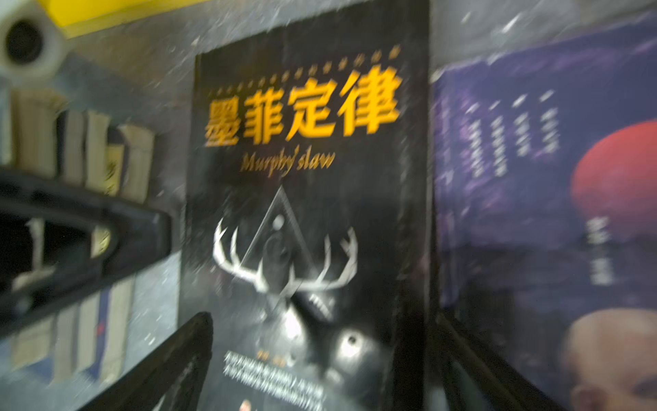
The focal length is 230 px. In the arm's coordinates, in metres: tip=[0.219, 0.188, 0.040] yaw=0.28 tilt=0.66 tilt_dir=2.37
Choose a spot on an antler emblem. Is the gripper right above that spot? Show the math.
Antler emblem: pixel (294, 283)
Spot straight below the gripper: (339, 312)
Offset right in the picture: about -0.025 m
Offset up in the picture: about 0.011 m
Picture right, in the arm's axes = (cos(yaw), sin(yaw)) = (cos(0.28), sin(0.28)) = (0.961, 0.276)
Picture up, in the arm's axes = (-sin(yaw), cos(yaw)) = (-0.276, 0.961)
Move = offset right * picture right + offset up * picture up = -0.025 * (0.961, 0.276) + 0.011 * (-0.276, 0.961) = (-0.027, 0.004) m
Target = tip + move = (0.219, 0.188) + (-0.027, 0.004) = (0.192, 0.192) m
Distance to move = sqrt((-0.027)^2 + 0.004^2) = 0.027 m
Lined up (within 0.02 m)? 0.027 >= 0.02, so no
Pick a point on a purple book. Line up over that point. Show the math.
Purple book: pixel (554, 199)
Spot straight below the gripper: (339, 312)
Offset right in the picture: about 0.091 m
Offset up in the picture: about 0.051 m
Picture right, in the arm's axes = (cos(yaw), sin(yaw)) = (cos(0.28), sin(0.28)) = (0.961, 0.276)
Picture up, in the arm's axes = (-sin(yaw), cos(yaw)) = (-0.276, 0.961)
Move = offset right * picture right + offset up * picture up = 0.091 * (0.961, 0.276) + 0.051 * (-0.276, 0.961) = (0.073, 0.074) m
Target = tip + move = (0.219, 0.188) + (0.073, 0.074) = (0.292, 0.262) m
Distance to move = sqrt(0.073^2 + 0.074^2) = 0.104 m
Lined up already (within 0.02 m)? 0.104 >= 0.02, so no
